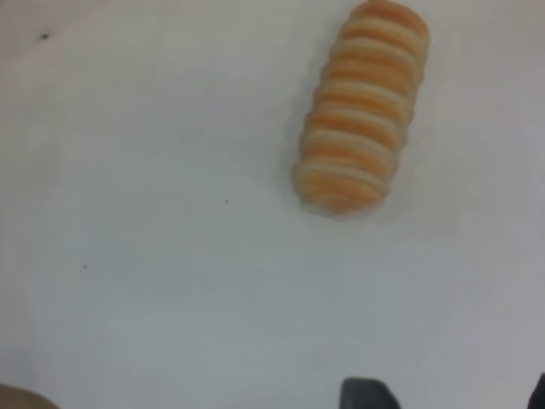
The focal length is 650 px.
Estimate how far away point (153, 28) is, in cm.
46.3
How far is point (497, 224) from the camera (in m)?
0.423
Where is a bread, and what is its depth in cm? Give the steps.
Pixel: (362, 108)
Edge pixels: (314, 90), (410, 123)
Span in pixels = sqrt((410 - 314)^2 + (123 - 90)^2) = 102 px
Physical span: about 6.4 cm
Depth = focal length * physical span / span in pixels = 650 * 6.4 / 102 = 40.8 cm
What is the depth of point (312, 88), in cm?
44.9
